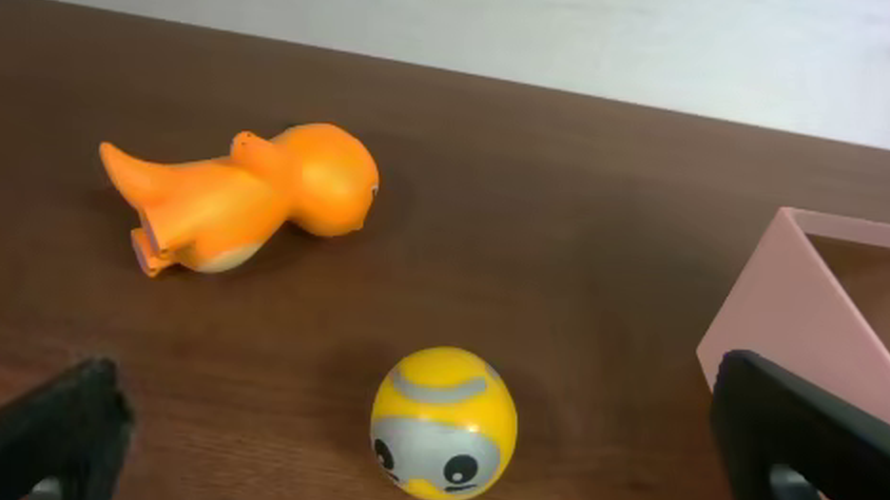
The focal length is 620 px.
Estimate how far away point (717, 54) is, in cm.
60.0
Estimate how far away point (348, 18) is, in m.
0.612
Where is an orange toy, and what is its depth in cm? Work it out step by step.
Pixel: (215, 204)
Opposite edges: (135, 209), (377, 187)
Size in pixels = sqrt((377 - 135)**2 + (209 - 187)**2) = 243 px
Real size ~ 13.0 cm
Distance from the camera = focal length * real size / size in pixels = 620 * 13.0 / 243 = 33.2 cm
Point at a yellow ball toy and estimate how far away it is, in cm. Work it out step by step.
Pixel: (444, 423)
Opposite edges: (371, 425), (516, 425)
Size in pixels = 516 - 371 = 145 px
Real size ~ 5.6 cm
Distance from the camera = focal length * real size / size in pixels = 620 * 5.6 / 145 = 23.9 cm
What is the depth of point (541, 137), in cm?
53.5
